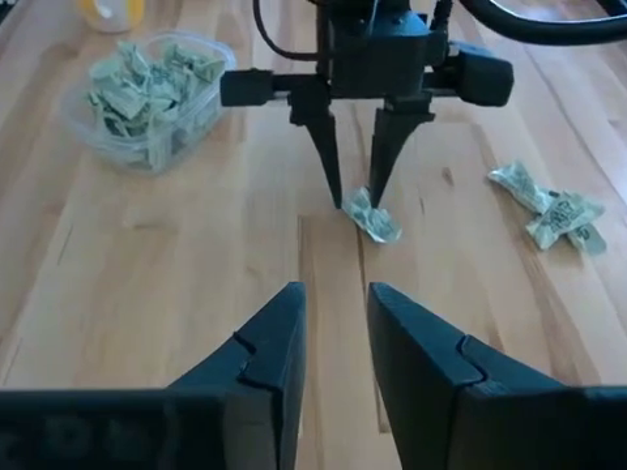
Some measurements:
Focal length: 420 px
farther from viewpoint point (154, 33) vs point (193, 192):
point (154, 33)
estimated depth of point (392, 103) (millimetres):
276
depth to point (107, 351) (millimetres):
256
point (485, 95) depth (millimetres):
267
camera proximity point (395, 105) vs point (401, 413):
point (401, 413)
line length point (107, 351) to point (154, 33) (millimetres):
355
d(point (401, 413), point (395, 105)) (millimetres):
225
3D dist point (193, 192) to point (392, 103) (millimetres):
163
